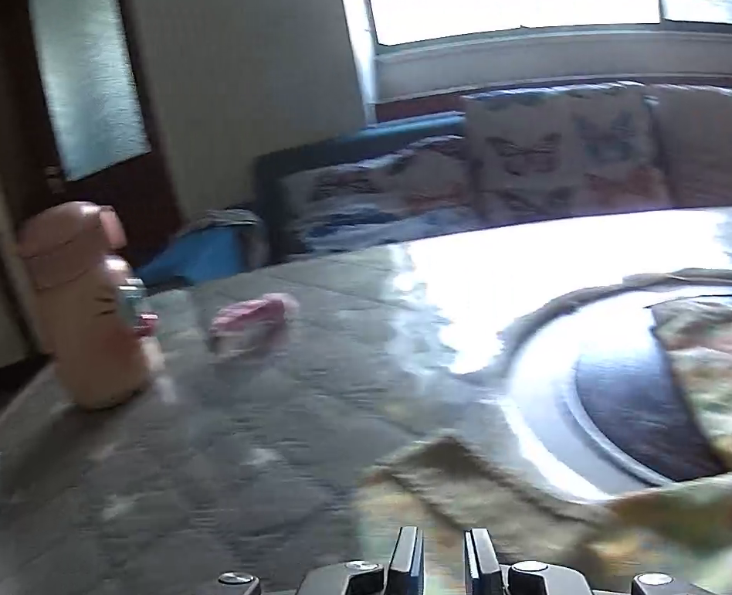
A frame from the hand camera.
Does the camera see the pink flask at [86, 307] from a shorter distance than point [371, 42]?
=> yes
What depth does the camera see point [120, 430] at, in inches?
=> 14.5 inches, roughly.
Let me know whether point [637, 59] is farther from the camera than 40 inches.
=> yes
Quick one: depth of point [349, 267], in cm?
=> Roughly 58.1 centimeters.
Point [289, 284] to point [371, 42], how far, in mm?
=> I get 2243 millimeters.
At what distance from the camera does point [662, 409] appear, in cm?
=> About 26.1 centimeters from the camera.
